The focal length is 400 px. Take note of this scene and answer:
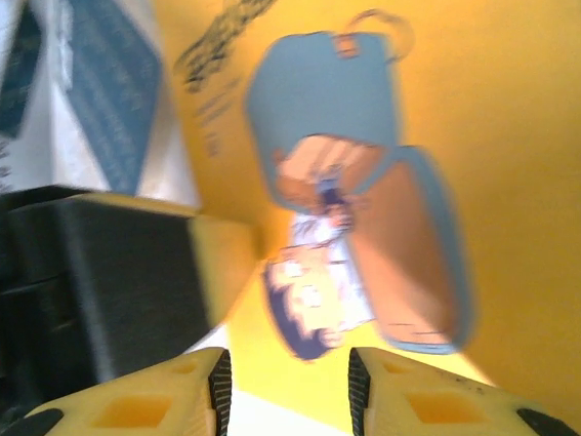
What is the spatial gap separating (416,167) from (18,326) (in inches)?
4.37

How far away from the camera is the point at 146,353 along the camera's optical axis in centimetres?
11.2

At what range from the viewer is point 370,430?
0.080m

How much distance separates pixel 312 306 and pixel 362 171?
2.05 inches

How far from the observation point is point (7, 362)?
0.327 ft

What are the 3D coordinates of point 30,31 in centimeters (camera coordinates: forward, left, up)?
(13.1, 8.6, 6.2)

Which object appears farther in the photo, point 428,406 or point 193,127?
point 193,127

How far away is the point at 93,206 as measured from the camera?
0.343ft

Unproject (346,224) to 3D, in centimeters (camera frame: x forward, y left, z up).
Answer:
(12.4, -1.7, -0.2)

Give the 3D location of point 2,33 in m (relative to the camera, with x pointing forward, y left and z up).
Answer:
(0.114, 0.083, 0.053)

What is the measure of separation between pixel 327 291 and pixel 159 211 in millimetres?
60

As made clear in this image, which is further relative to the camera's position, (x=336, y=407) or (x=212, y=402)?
(x=336, y=407)

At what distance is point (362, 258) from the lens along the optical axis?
121 mm

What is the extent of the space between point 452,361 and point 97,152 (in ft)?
0.955

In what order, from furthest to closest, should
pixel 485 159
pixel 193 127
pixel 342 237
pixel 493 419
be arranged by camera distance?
pixel 193 127 > pixel 342 237 > pixel 485 159 > pixel 493 419

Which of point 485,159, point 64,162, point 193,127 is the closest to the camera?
point 485,159

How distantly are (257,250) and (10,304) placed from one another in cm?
7.9

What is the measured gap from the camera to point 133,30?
22.8cm

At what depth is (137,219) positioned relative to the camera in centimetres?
10.9

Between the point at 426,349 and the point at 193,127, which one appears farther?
the point at 193,127

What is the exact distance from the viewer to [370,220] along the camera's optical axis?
0.117 meters

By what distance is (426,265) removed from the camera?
10.6 centimetres

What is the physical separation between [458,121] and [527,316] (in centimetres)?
4.7
